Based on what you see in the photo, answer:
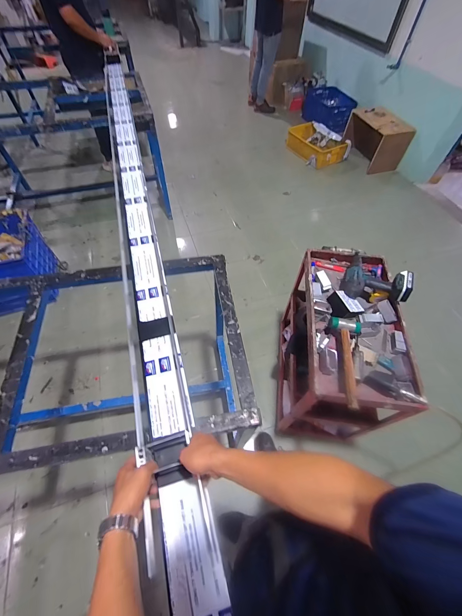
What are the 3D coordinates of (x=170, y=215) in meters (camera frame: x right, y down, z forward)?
(-0.543, -0.832, 2.355)

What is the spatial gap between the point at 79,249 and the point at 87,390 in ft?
4.11

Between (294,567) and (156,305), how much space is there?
0.67m

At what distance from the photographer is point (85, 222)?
2369 millimetres

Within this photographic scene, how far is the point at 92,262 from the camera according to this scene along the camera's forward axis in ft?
7.04

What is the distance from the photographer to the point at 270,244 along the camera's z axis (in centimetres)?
235.2

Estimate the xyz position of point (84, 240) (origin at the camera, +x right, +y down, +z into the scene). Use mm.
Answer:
(-1264, -581, 2249)

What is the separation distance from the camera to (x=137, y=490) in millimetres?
462

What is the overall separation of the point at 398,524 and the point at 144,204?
1170 millimetres

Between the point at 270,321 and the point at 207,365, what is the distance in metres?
0.52

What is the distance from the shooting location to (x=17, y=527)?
47.57 inches

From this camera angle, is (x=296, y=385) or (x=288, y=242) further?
(x=288, y=242)

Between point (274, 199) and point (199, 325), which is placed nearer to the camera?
point (199, 325)

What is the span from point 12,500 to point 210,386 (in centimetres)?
109.4

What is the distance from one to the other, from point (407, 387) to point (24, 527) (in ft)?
5.79

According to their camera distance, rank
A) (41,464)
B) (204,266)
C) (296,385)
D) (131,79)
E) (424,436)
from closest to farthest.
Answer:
(41,464), (204,266), (296,385), (424,436), (131,79)

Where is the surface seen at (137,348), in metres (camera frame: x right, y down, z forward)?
(-0.266, 0.116, 0.740)

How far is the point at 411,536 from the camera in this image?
0.23m

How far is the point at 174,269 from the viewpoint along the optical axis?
974 mm

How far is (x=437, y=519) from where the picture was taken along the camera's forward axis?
0.23m

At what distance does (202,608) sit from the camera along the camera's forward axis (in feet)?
1.52

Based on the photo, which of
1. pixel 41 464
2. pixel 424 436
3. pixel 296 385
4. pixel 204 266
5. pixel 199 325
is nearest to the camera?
pixel 41 464

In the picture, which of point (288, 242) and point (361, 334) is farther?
point (288, 242)
